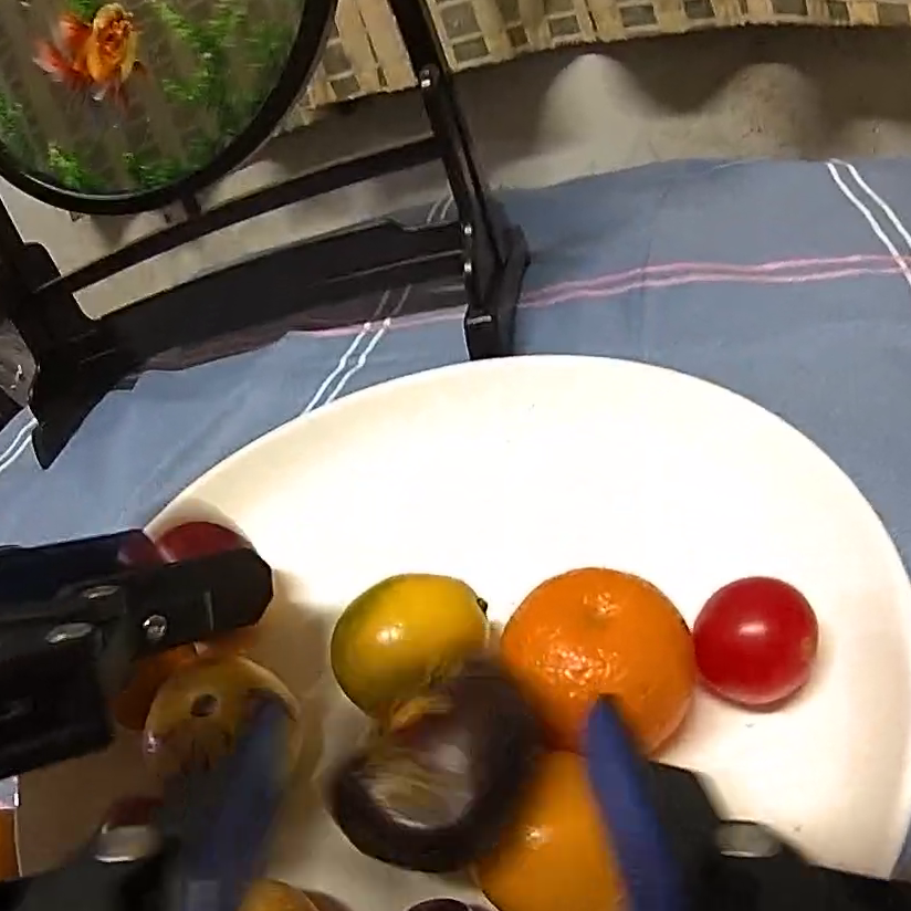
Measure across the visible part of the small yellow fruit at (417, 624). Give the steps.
True size ≈ 4.2 cm
Edge pixels: (337, 679), (470, 589)
Size in pixels = √((470 - 337)² + (679 - 589)²) = 161 px
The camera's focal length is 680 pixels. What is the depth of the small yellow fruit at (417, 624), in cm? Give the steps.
Distance = focal length × true size / size in pixels = 680 × 4.2 / 161 = 17.7 cm
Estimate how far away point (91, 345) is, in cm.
46.5
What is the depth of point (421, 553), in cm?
23.3
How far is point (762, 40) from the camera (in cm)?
64.9
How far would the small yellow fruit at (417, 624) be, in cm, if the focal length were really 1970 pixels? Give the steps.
Distance = focal length × true size / size in pixels = 1970 × 4.2 / 161 = 51.4 cm
